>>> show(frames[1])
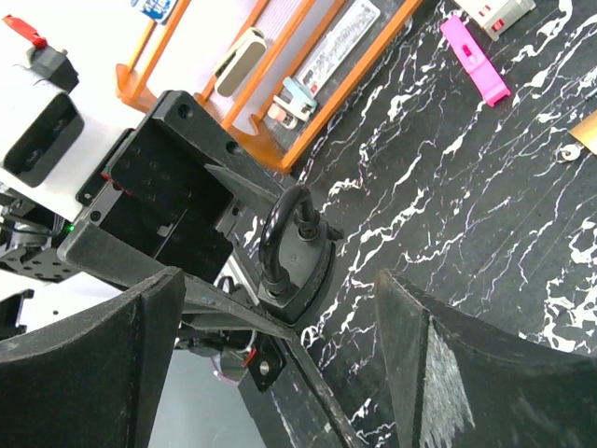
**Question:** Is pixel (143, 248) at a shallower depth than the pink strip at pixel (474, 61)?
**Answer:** yep

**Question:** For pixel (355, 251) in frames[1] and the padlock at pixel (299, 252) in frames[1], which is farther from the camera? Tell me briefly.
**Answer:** Probably pixel (355, 251) in frames[1].

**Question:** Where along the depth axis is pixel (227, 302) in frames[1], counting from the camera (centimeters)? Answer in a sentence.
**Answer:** I'd say 21.1 cm.

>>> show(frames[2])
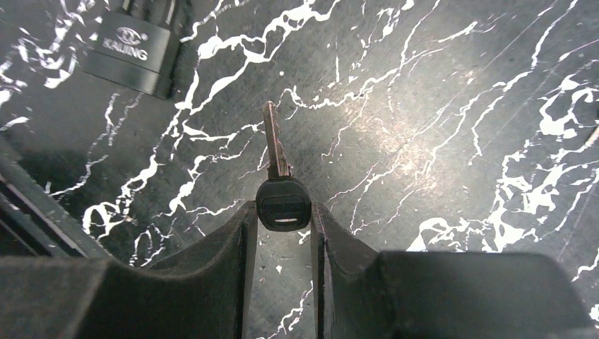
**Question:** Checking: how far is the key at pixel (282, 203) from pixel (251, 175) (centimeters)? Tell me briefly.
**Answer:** Best guess: 10.0 cm.

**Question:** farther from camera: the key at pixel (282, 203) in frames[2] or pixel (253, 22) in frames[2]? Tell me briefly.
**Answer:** pixel (253, 22) in frames[2]

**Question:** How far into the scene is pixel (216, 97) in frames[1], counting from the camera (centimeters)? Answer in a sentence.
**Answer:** I'd estimate 68.2 cm.

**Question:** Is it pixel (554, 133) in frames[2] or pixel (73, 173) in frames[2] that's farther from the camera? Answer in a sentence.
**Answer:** My answer is pixel (73, 173) in frames[2].

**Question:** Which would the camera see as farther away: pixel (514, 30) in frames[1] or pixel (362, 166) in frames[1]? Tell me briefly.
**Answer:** Pixel (362, 166) in frames[1].

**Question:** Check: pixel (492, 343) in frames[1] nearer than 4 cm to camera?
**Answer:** nope

